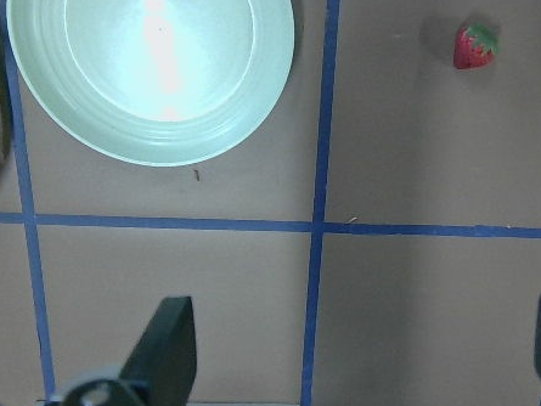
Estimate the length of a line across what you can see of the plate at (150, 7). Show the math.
Real span ~ 19.5 cm
Edge pixels: (9, 23), (293, 23)
Span in the image = 293 - 9 = 284 px
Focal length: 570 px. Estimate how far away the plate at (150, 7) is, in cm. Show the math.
Distance from the camera = focal length * real span / span in the image = 570 * 19.5 / 284 = 39.1 cm
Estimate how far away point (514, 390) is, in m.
0.556
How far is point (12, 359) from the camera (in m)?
0.513
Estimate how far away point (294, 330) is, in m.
0.517
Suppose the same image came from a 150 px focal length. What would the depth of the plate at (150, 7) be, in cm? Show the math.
Distance from the camera = focal length * real span / span in the image = 150 * 19.5 / 284 = 10.3 cm
